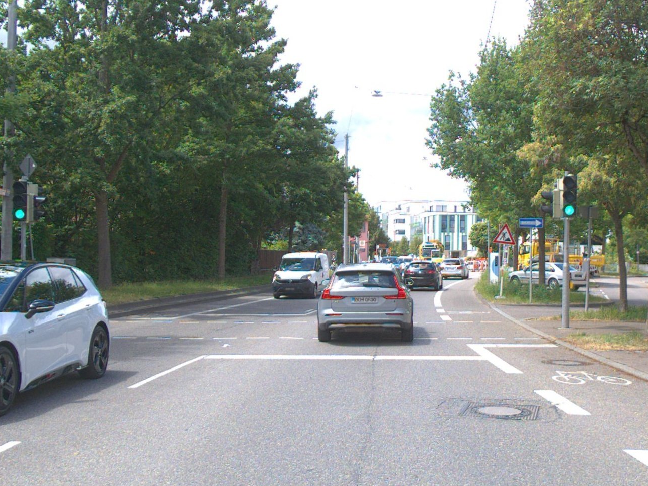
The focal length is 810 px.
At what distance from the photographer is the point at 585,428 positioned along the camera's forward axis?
24.4 ft

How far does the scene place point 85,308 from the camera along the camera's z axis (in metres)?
10.5

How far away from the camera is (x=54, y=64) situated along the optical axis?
23.5 meters

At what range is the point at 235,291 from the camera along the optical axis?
35104 mm

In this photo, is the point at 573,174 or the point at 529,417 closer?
the point at 529,417

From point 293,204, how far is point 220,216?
5.72 metres

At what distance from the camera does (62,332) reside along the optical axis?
9.71 metres

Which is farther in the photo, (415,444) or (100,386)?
(100,386)

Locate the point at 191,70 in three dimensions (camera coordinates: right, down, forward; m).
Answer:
(-3.79, -4.72, 23.54)

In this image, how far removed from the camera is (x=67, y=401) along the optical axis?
355 inches

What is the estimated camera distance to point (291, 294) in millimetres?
33449

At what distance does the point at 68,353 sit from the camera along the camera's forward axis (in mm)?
9916

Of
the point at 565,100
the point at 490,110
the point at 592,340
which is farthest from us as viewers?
the point at 490,110

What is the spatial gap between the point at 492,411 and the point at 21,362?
5.05 m

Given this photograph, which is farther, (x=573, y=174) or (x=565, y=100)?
(x=573, y=174)

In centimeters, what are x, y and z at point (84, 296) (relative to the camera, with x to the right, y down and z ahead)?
(-323, 68, 1106)

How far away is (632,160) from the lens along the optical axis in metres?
16.4

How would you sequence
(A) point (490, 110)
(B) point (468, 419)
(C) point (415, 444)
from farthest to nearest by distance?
1. (A) point (490, 110)
2. (B) point (468, 419)
3. (C) point (415, 444)

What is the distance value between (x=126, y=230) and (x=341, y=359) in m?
27.5

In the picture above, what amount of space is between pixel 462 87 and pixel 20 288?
21919 millimetres

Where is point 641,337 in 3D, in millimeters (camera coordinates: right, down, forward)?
(5823, 1660, 14623)

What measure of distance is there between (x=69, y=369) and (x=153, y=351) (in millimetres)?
4486

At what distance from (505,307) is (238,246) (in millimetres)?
27033
